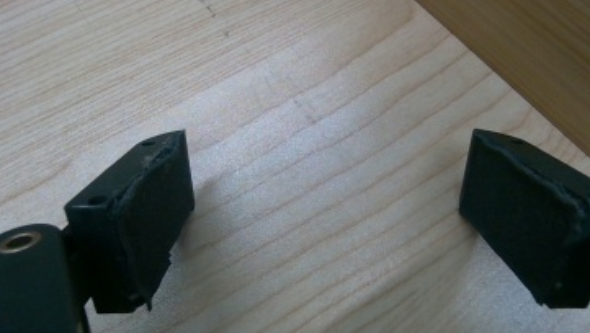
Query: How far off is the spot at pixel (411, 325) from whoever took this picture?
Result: 0.088 metres.
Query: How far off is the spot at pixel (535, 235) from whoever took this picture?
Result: 0.065 metres.
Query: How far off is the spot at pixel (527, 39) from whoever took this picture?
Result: 0.102 metres.
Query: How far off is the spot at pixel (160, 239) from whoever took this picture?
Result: 0.076 metres.
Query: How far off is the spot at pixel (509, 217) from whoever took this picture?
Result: 0.072 metres.
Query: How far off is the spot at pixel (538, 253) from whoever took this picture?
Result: 0.064 metres.
